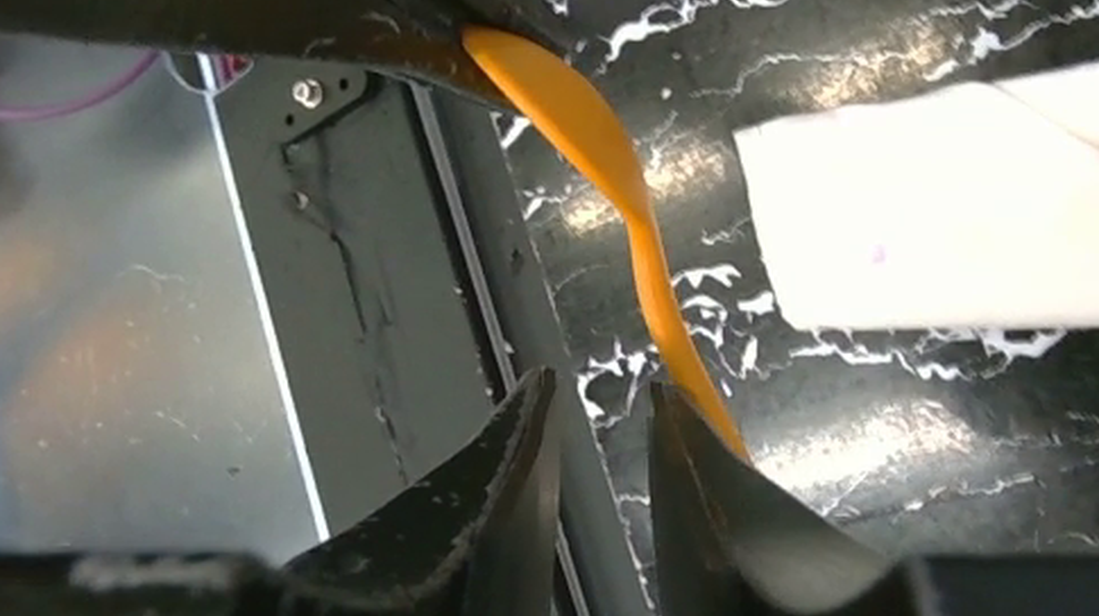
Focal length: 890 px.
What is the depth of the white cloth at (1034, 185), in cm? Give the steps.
Actual size ≈ 7.7 cm
Opposite edges: (1028, 77), (1042, 326)
Apparent size = √((1042 - 1028)² + (326 - 77)²) = 249 px
Depth = focal length × actual size / apparent size = 890 × 7.7 / 249 = 27.5 cm
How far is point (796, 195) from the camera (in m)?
0.30
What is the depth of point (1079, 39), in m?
0.29
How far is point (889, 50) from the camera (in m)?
0.32
